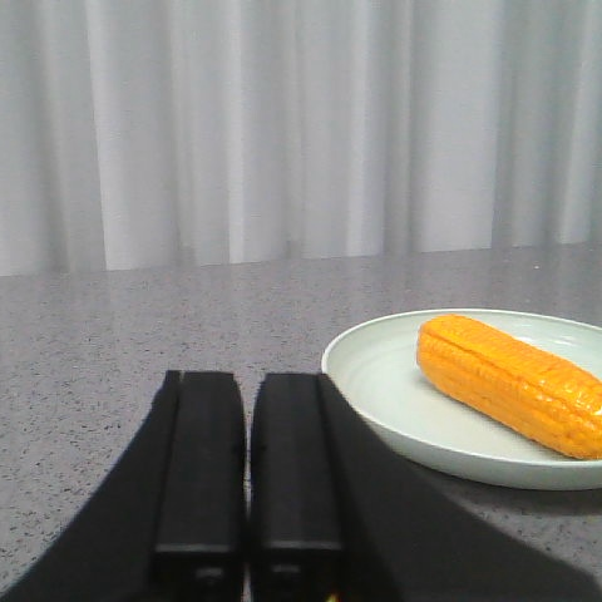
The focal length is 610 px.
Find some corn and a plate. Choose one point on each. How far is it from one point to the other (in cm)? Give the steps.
Corn: at (531, 389), depth: about 29.9 cm
Plate: at (408, 420), depth: about 33.5 cm
Difference across the image: about 5.5 cm
Depth difference = 33.5 - 29.9 = 3.6 cm
Straight-line distance = sqrt(difference across the image^2 + depth difference^2) = sqrt(5.5^2 + 3.6^2) = 6.6 cm
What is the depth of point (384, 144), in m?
0.701
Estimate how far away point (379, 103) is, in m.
0.686
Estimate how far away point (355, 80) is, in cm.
67.8
